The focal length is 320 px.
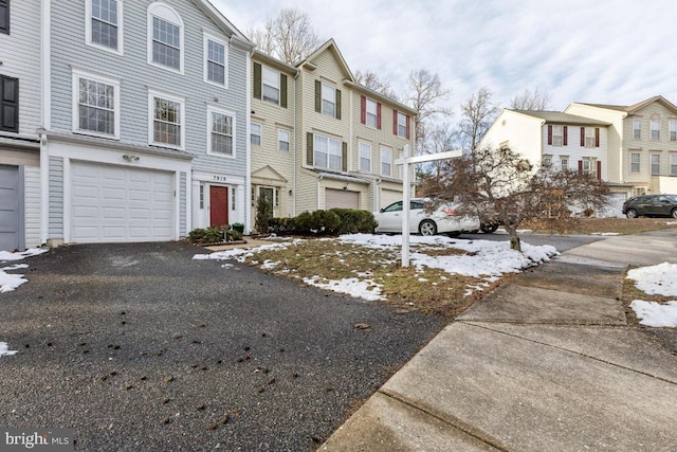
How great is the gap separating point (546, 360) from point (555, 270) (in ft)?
12.9

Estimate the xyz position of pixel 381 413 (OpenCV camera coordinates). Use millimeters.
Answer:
(237, 1036, 1771)

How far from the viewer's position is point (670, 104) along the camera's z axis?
80.9 ft

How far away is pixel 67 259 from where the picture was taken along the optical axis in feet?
20.7

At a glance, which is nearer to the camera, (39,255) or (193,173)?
(39,255)

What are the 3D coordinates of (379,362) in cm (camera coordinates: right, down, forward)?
(30, 101, 238)

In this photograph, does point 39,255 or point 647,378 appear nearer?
point 647,378

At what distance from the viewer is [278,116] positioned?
13.8 metres

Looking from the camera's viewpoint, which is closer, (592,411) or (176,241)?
(592,411)

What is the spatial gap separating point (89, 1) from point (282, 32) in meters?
14.6

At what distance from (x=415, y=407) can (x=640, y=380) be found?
1578 millimetres

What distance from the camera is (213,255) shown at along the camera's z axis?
23.3 ft

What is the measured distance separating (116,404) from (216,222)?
987 centimetres

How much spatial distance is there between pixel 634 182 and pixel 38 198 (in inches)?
1334

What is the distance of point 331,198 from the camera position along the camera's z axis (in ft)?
48.5

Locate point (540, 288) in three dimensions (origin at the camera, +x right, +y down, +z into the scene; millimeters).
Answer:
(2746, 851, 4363)

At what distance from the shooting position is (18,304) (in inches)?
144

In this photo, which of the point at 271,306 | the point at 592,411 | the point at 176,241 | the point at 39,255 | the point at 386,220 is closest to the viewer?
the point at 592,411

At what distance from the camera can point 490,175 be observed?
6.34 meters

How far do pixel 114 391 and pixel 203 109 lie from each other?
10707 millimetres

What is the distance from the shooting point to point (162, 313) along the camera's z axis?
3.45m

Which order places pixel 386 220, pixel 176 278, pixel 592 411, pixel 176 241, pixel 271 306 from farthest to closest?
1. pixel 386 220
2. pixel 176 241
3. pixel 176 278
4. pixel 271 306
5. pixel 592 411

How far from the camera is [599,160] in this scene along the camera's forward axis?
961 inches
